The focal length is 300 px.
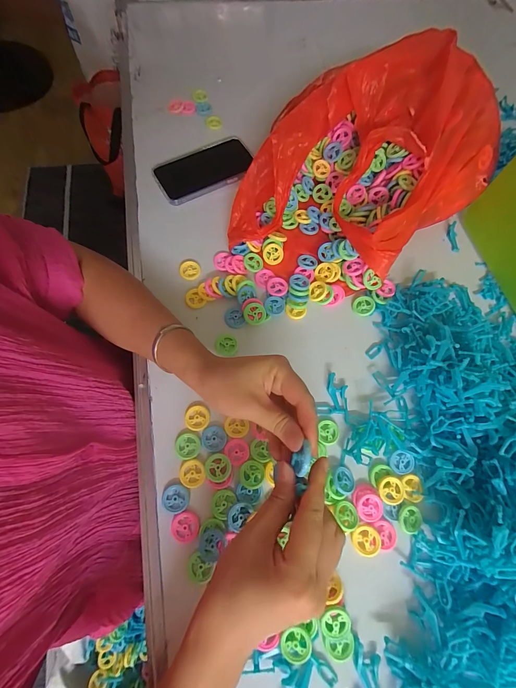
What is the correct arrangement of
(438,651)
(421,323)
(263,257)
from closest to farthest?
(438,651) < (421,323) < (263,257)

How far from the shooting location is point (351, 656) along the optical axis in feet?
0.95

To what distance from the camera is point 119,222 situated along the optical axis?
130.3 centimetres

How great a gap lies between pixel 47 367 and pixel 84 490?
123 millimetres

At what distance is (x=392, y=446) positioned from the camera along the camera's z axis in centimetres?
35.5

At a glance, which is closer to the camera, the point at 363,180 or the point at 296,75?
the point at 363,180

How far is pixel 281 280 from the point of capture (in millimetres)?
420

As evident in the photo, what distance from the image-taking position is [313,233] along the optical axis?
1.500ft

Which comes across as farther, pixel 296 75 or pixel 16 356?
pixel 296 75

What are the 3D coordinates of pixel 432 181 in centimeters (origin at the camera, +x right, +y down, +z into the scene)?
(22.8, -21.2, 38.8)

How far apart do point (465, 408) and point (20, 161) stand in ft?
6.75

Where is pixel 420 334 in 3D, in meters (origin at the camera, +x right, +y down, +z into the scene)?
(0.207, -0.012, 0.378)

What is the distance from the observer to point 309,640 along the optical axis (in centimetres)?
27.9

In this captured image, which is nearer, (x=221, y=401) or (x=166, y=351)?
(x=221, y=401)

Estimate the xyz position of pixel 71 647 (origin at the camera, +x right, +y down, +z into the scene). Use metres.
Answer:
(-0.330, 0.538, 0.526)

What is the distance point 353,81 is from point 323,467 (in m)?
0.50

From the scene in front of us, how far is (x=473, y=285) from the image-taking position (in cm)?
44.9

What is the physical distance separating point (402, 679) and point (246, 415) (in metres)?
0.29

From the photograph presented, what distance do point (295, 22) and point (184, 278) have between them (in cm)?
83.3

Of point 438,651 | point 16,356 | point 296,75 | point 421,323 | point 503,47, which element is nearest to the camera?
point 16,356

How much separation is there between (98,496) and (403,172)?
1.818 feet

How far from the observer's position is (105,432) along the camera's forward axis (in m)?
0.32

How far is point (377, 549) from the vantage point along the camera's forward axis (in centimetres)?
31.7
